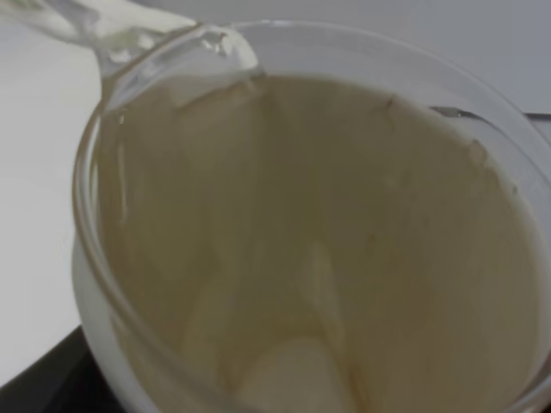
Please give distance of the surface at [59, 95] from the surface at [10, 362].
It's about 14.5 centimetres.
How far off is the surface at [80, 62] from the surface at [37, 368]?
It comes to 24.2 centimetres.
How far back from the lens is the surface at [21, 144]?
26.5 centimetres, roughly.
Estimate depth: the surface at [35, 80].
Its depth is about 26.8 centimetres.
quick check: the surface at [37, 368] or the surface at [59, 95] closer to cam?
The surface at [37, 368] is in front.
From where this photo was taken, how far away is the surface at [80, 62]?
29.0 centimetres or so.
